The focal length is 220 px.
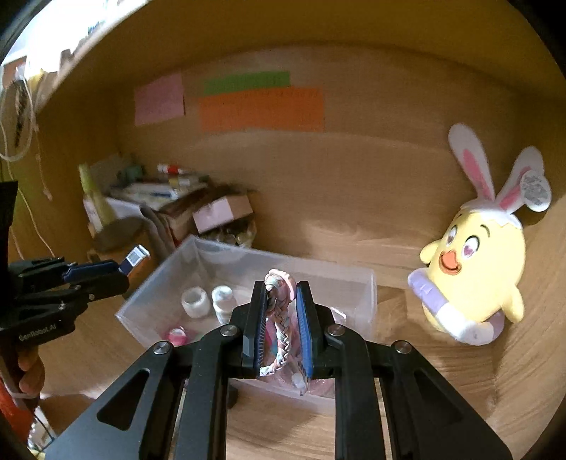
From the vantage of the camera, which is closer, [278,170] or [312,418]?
[312,418]

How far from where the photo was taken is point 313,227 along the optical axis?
0.363 metres

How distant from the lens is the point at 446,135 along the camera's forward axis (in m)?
0.213

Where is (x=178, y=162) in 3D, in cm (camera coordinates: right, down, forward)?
(-19.5, -13.9, 37.4)

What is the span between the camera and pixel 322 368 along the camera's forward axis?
6.3cm

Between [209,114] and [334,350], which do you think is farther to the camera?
[209,114]

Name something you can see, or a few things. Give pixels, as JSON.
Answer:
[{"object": "clear plastic bin", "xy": [368, 283]}, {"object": "yellow plush chick", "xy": [474, 272]}, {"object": "braided pink bracelet", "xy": [279, 318]}]

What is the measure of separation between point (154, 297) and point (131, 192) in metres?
0.194

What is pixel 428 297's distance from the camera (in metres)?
0.203

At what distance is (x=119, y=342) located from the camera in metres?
0.222

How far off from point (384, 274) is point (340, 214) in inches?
5.09

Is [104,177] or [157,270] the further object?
[104,177]

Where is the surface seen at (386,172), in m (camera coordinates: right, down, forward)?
(0.153, -0.090, 0.277)

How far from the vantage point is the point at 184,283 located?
29.4 cm

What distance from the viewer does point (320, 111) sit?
0.861 ft

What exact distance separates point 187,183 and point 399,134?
333 mm

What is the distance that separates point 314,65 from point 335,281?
29.0cm

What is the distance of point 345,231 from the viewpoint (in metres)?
0.349
